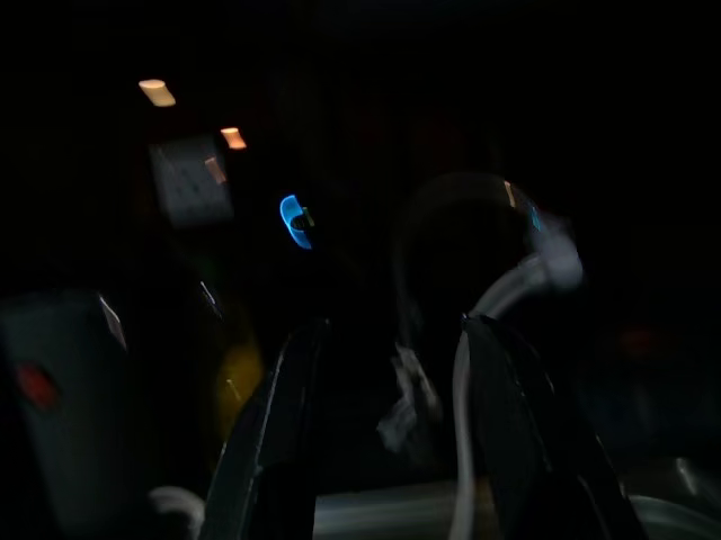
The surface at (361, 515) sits 18.1in from the camera.
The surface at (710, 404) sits 18.3in from the camera.
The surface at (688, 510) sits 15.9in from the camera.
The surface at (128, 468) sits 18.4in from the camera.
